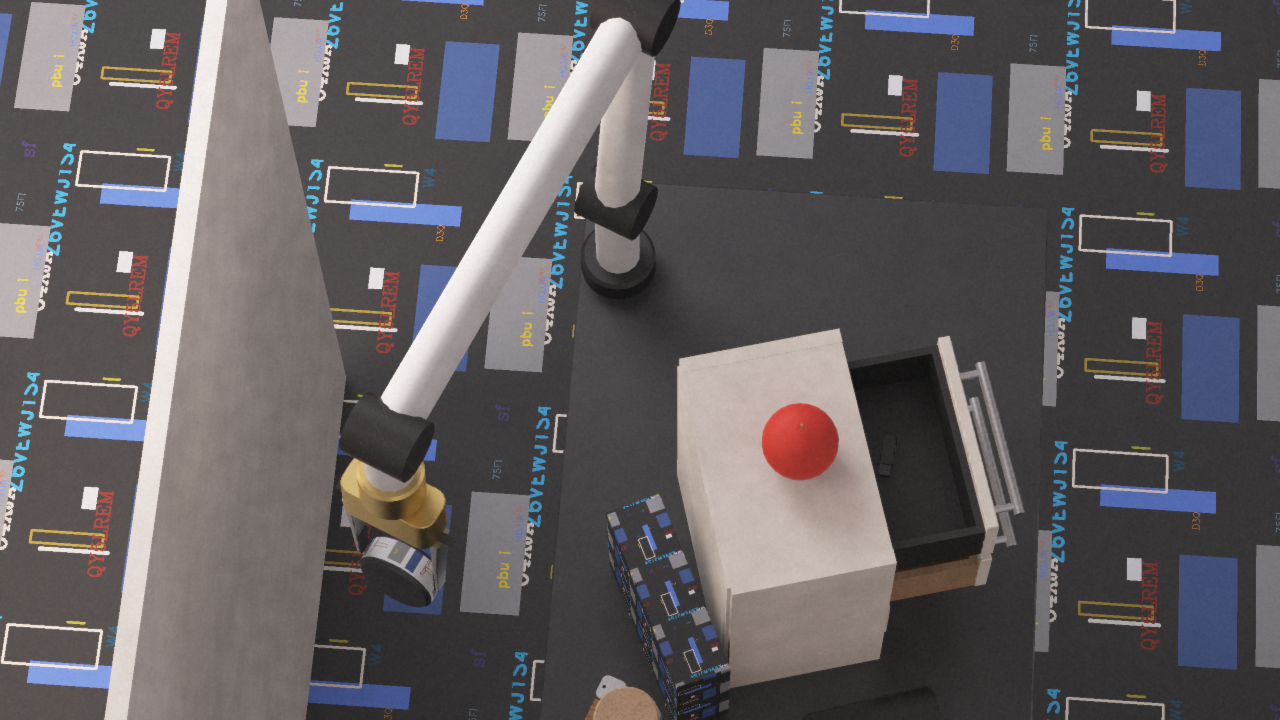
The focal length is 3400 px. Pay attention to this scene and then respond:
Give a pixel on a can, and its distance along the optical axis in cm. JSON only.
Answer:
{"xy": [399, 571], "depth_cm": 346.1}

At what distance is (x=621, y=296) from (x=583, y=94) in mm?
509

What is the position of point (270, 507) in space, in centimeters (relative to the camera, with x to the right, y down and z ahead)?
(-42.0, 16.8, 386.5)

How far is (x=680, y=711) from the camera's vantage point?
3.527 metres

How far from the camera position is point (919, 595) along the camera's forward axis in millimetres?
3534

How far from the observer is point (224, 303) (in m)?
3.445

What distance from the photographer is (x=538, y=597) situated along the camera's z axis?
14.301ft

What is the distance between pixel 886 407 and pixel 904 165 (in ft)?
3.719

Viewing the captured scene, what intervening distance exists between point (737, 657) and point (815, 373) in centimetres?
31.9

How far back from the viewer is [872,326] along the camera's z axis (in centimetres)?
377.5

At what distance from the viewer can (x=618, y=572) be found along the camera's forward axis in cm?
360.8

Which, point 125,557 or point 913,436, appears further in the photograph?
point 125,557

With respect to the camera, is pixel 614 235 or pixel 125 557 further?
pixel 125 557

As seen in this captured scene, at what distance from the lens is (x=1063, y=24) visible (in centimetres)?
467.6

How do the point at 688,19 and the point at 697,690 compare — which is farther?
the point at 688,19

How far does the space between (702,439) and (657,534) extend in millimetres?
160

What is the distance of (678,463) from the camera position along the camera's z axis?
12.005 ft

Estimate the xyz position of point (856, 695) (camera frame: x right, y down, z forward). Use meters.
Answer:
(0.230, 0.356, 3.609)
